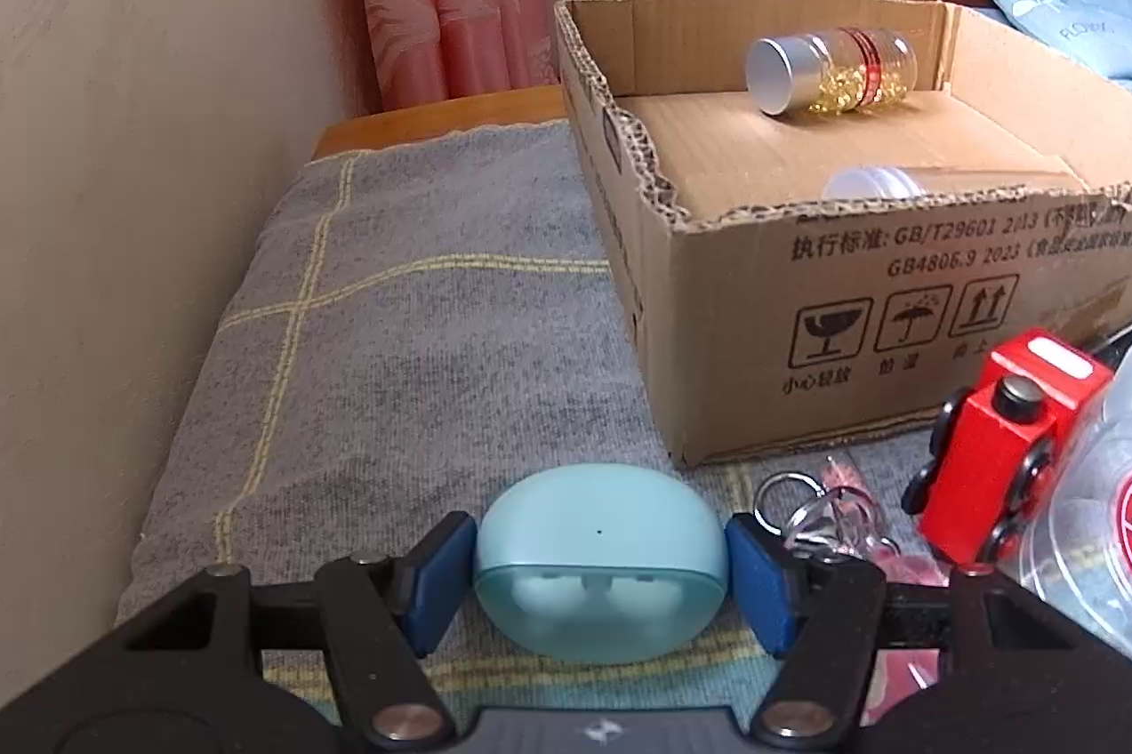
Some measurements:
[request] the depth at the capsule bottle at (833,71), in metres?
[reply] 0.295
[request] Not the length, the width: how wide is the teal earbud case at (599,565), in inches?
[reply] 2.0
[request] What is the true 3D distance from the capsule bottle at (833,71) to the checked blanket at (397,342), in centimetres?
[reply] 24.4
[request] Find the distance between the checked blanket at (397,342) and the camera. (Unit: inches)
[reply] 8.6
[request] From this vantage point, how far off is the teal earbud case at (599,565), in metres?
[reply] 0.122
